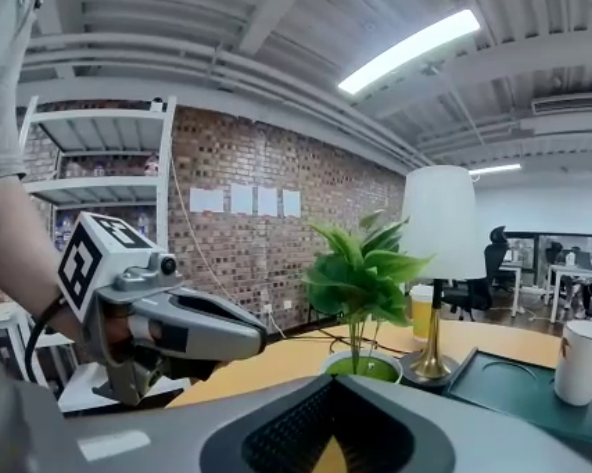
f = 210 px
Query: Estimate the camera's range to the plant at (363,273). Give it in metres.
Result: Roughly 0.18 m.
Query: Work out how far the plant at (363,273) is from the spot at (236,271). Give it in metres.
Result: I'd say 2.03 m.
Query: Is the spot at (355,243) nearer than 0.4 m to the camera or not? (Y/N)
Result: Y
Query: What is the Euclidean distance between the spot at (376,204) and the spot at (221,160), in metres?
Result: ~2.32 m
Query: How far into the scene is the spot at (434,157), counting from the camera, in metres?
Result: Around 3.30 m.
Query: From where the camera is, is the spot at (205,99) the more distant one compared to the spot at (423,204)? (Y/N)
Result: Y
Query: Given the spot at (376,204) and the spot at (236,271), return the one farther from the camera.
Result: The spot at (376,204) is farther.
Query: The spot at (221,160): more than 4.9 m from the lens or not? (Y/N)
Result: N
